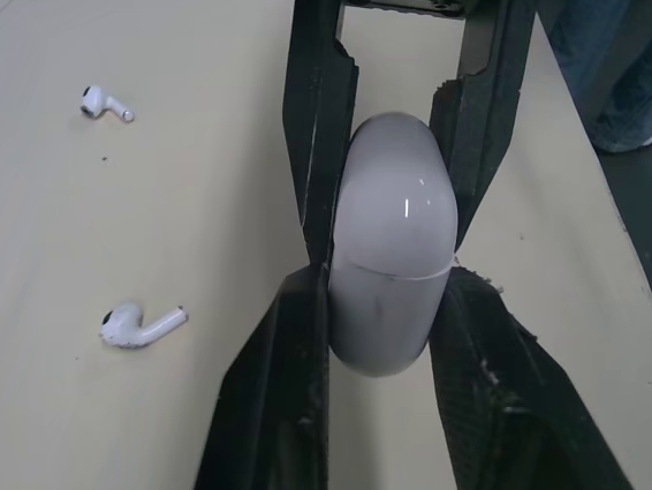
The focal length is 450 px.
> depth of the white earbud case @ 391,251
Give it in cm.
6.9 cm.
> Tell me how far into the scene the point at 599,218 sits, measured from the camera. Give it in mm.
221 mm.
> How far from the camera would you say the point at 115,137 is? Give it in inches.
9.7 in.
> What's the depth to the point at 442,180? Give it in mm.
74 mm.
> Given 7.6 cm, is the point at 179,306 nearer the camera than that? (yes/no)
No.
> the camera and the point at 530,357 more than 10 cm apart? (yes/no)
No.
